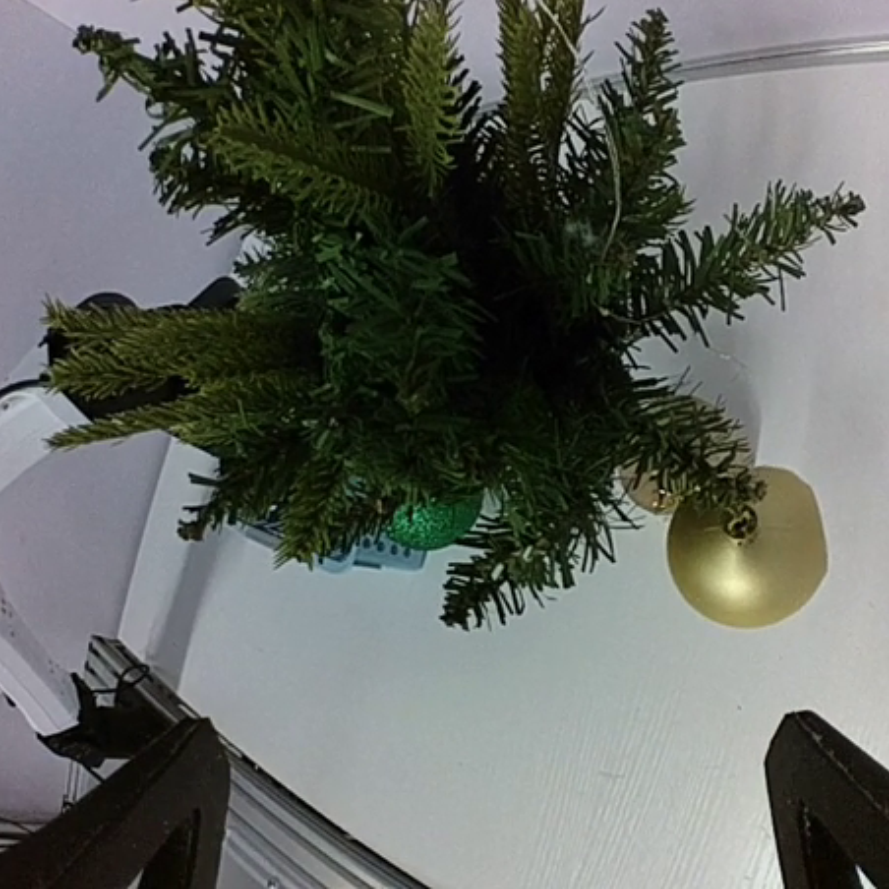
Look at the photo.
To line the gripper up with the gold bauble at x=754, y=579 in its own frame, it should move 8.4 centimeters right and 5.0 centimeters down.
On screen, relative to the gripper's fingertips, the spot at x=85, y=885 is lower.
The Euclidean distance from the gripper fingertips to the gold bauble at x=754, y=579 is 14.0 centimeters.
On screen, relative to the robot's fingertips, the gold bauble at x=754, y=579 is higher.
